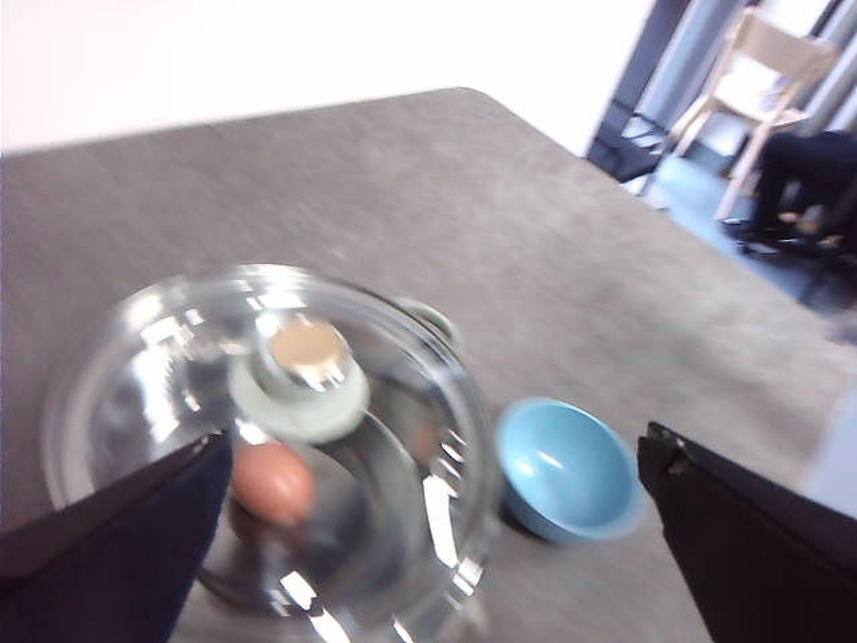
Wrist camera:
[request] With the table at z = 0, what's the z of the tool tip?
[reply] 12.4 in.
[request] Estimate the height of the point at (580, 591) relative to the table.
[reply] 0.0 in.
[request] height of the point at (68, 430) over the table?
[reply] 5.0 in.
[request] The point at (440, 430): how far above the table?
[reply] 4.2 in.
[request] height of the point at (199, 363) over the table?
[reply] 4.0 in.
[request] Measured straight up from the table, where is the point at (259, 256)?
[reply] 0.0 in.
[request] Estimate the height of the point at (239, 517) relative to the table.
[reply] 1.2 in.
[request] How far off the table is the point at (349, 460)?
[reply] 1.3 in.
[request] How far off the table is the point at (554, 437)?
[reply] 1.2 in.
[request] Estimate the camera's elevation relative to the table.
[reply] 16.6 in.
